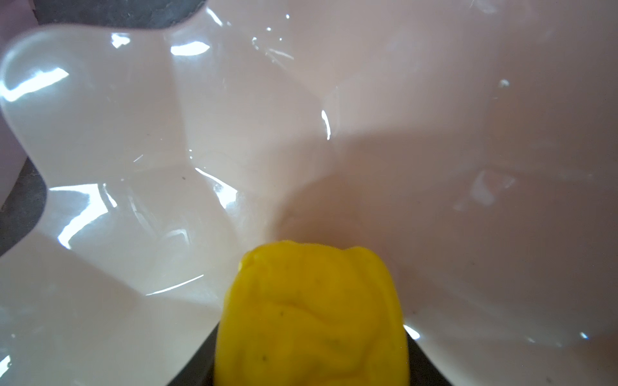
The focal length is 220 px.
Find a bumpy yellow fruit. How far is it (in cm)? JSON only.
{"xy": [352, 347], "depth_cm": 6.2}
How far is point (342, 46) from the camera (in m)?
0.075
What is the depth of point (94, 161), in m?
0.093
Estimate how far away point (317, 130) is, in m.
0.087
